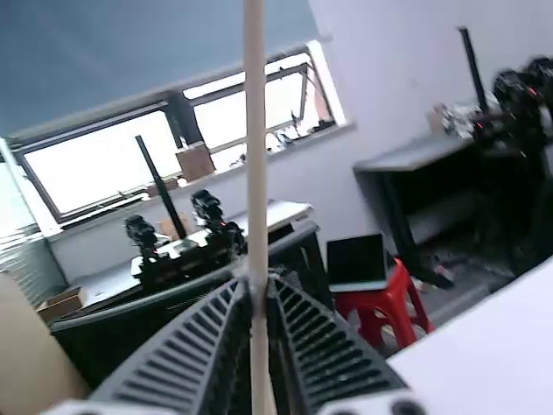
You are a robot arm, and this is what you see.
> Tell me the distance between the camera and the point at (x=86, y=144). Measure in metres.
The camera sees the point at (x=86, y=144) at a depth of 2.14 m.
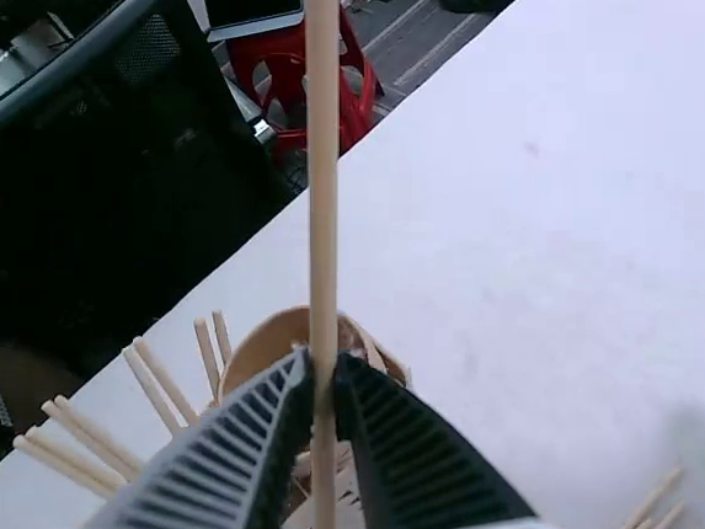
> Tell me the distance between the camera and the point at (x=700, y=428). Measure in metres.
The camera sees the point at (x=700, y=428) at a depth of 0.35 m.
